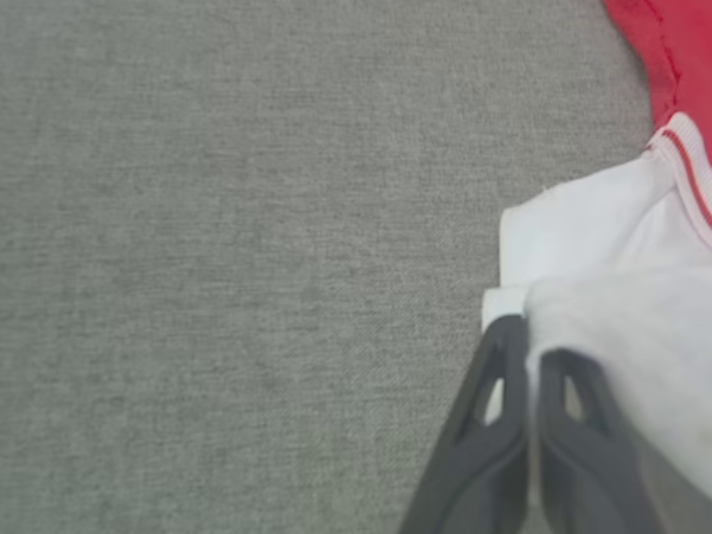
- depth reading for point (569, 141): 20cm
- est. distance point (60, 531) to point (95, 403): 3cm
- point (60, 531) depth value: 16cm
- distance from camera to point (198, 149): 21cm
- real distance point (424, 410) to point (388, 294): 3cm
- nearest pick (point (424, 410), point (270, 232)): point (424, 410)
- depth at point (388, 294): 18cm
